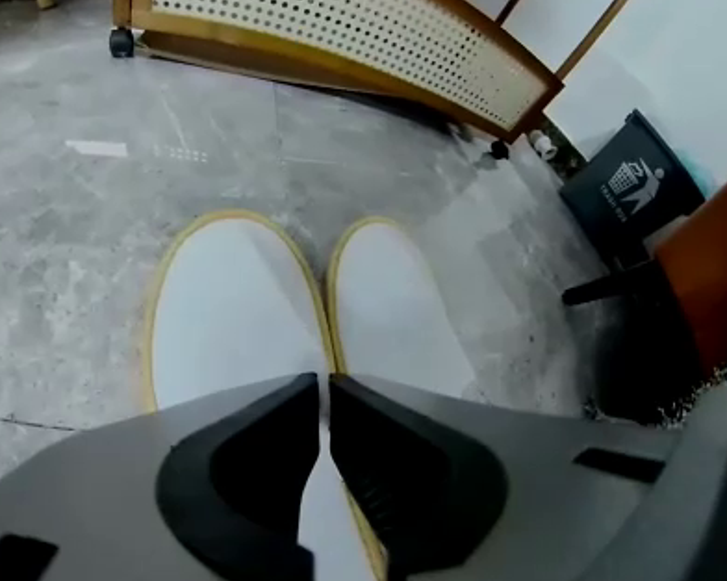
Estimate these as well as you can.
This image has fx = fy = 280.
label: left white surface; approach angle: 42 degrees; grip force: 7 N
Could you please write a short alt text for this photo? A gripper with black fingers points towards two white, rounded surfaces with yellowish edges above a grey floor.
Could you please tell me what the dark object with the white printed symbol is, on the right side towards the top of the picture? A trash bin
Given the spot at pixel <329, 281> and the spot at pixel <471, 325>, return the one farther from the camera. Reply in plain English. Between the spot at pixel <471, 325> and the spot at pixel <329, 281>, the one that lies farther from the camera is the spot at pixel <471, 325>.
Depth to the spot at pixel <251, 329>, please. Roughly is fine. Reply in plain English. The spot at pixel <251, 329> has a depth from the camera of 16 cm.
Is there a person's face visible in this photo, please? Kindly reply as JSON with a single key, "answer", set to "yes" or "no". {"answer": "no"}
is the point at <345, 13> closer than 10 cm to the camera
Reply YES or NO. NO
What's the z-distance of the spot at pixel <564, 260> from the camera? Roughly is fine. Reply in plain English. From the lens, the spot at pixel <564, 260> is about 46 cm away.
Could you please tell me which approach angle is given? The approach angle given is 42 degrees.
